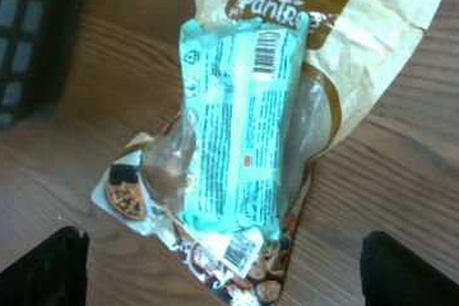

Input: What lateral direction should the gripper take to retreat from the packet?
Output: left
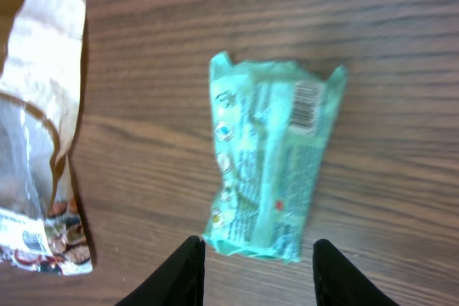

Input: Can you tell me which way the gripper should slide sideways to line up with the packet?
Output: left
